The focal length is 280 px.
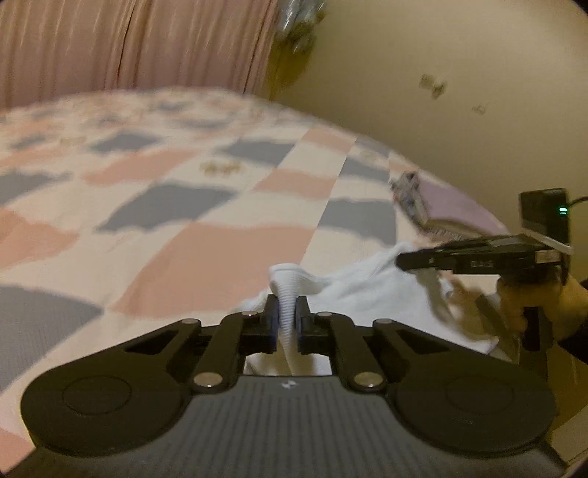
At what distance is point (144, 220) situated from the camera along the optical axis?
286 millimetres

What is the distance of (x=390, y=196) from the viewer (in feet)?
1.69

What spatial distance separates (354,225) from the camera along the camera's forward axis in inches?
15.21

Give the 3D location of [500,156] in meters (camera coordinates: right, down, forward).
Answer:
(1.388, -0.512, 1.312)

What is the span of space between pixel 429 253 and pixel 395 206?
243 millimetres

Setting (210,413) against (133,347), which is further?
(133,347)

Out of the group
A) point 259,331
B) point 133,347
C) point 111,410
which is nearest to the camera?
point 111,410

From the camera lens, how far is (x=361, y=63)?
1.76 m

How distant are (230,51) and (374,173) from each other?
1.74 m

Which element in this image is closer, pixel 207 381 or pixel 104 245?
pixel 207 381

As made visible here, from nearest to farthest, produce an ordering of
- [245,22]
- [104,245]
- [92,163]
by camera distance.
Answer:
[104,245] → [92,163] → [245,22]

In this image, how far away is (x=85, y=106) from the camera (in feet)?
2.22

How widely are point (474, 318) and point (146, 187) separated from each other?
46.7 centimetres

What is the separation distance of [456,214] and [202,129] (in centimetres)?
63.0

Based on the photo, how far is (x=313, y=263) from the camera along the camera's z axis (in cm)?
26.6

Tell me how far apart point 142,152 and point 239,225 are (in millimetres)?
296

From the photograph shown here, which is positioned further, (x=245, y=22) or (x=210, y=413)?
(x=245, y=22)

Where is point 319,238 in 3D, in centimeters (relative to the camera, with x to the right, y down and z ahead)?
(3.6, 0.5, 30.6)

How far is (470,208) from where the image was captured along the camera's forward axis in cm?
51.1

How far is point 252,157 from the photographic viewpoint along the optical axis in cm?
52.9

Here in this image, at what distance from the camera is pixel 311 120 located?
1110 mm

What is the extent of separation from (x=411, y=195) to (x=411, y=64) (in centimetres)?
168.7

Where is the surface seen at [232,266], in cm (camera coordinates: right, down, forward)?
(-5.1, 2.9, 24.5)
